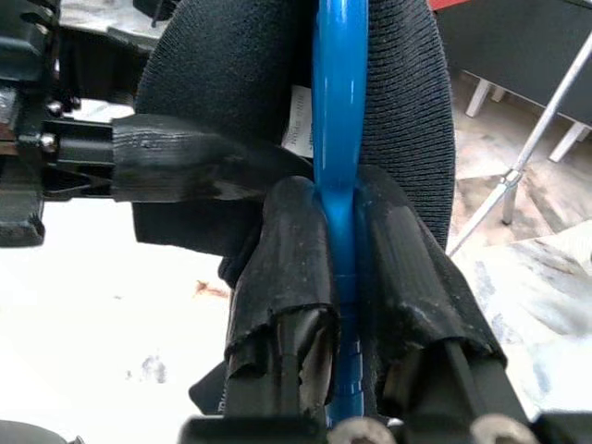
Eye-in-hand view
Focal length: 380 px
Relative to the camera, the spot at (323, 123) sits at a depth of 7.2 centimeters.
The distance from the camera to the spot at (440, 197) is 11.4 centimeters.
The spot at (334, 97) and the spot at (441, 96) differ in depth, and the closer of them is the spot at (334, 97).
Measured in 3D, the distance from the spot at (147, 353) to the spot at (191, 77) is 86.3 centimeters.
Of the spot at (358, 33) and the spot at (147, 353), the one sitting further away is the spot at (147, 353).
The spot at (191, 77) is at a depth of 12.2 centimeters.
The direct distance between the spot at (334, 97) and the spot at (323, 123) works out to 0.5 centimeters.
